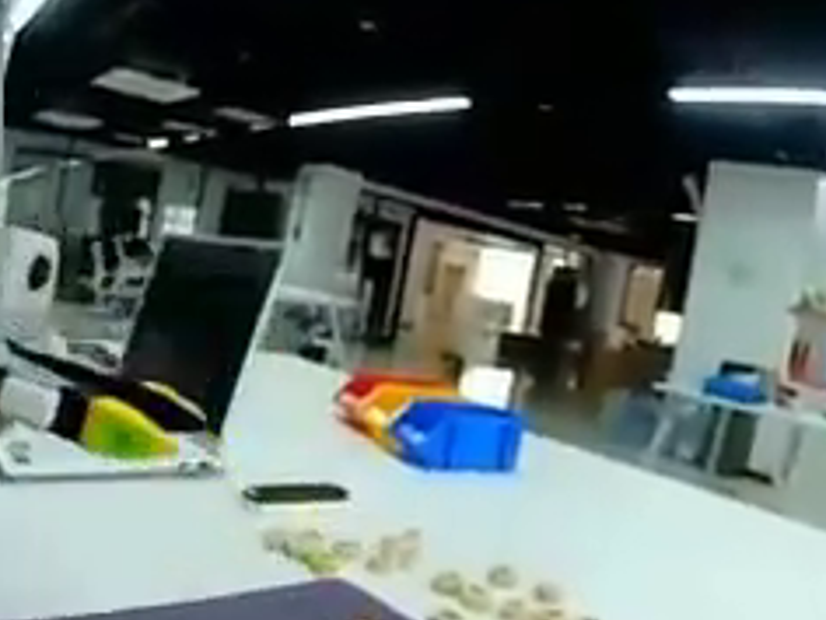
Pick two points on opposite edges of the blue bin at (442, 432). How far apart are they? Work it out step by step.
True size ≈ 18.5 cm
Edge pixels: (393, 436), (523, 436)
Apparent size = 523 − 393 = 130 px
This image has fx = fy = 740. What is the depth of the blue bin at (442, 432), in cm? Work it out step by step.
Distance = focal length × true size / apparent size = 740 × 18.5 / 130 = 105.3 cm
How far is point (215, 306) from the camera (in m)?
0.861
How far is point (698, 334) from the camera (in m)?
5.192
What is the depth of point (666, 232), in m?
5.283
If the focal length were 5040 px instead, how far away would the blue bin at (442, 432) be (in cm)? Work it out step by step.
Distance = focal length × true size / apparent size = 5040 × 18.5 / 130 = 717.2 cm
